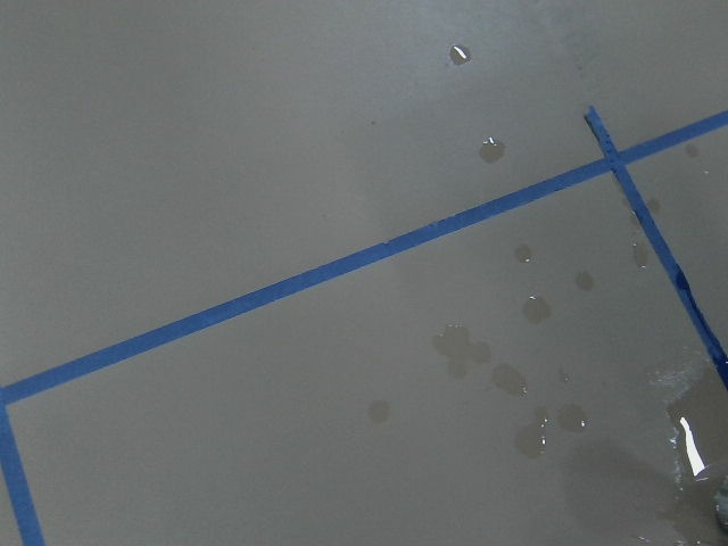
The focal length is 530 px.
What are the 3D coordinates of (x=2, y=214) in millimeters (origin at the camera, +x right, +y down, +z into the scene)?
(-213, -36, 310)

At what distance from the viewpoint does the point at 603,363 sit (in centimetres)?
32.6

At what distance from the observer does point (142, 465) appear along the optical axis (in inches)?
11.37

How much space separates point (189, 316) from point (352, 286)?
97 millimetres

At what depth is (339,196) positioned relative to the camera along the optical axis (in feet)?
1.093

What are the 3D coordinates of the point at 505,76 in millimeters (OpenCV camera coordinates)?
(97, -137, 363)

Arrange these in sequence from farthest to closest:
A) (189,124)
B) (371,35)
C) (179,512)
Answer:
1. (371,35)
2. (189,124)
3. (179,512)

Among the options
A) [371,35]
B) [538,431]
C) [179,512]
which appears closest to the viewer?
[179,512]

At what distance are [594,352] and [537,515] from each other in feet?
0.338

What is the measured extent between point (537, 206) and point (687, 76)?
158mm

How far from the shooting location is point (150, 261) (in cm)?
31.3

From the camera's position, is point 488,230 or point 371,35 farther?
point 371,35

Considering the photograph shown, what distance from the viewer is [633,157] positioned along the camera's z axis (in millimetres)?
359

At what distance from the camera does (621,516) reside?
307 millimetres

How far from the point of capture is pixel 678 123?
0.369 m

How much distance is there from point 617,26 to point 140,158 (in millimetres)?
343

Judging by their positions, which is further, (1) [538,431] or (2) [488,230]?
(2) [488,230]

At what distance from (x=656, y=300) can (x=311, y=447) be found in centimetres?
23.5

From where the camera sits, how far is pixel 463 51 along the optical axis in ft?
1.194

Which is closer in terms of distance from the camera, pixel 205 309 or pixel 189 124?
pixel 205 309

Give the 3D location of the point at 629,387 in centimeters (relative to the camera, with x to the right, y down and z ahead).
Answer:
(16.3, 6.8, 32.4)

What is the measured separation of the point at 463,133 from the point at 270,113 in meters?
0.127

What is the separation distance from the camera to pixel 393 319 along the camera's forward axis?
0.319m
